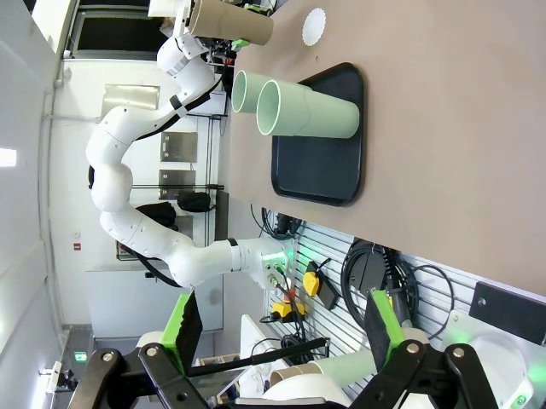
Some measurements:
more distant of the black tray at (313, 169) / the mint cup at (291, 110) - The black tray
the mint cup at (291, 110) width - 7.5 cm
